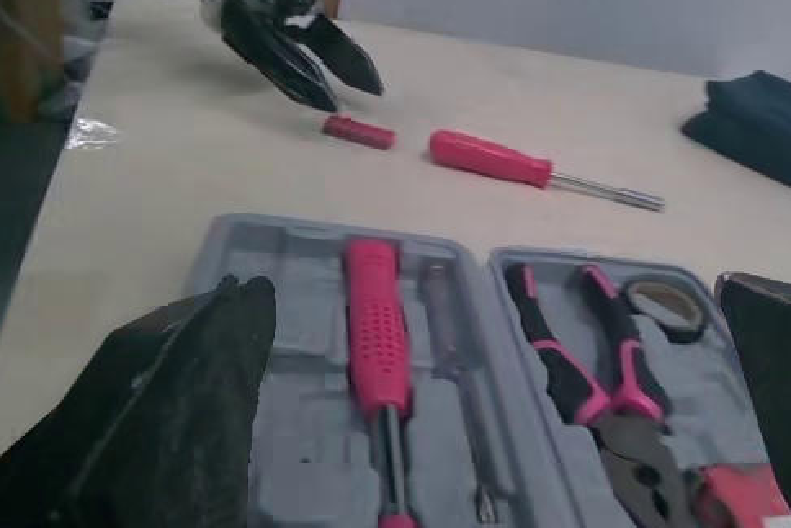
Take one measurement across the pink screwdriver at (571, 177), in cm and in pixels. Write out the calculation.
True size ≈ 17.4 cm
Opposite edges: (430, 144), (661, 198)
Size in pixels = √((661 - 430)² + (198 - 144)²) = 237 px
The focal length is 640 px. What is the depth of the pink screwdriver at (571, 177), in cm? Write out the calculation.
Depth = focal length · true size / size in pixels = 640 · 17.4 / 237 = 47.0 cm
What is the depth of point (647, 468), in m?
0.222
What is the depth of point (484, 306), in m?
0.271
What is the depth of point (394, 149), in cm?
44.6
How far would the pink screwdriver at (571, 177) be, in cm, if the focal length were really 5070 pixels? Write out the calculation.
Depth = focal length · true size / size in pixels = 5070 · 17.4 / 237 = 372.2 cm
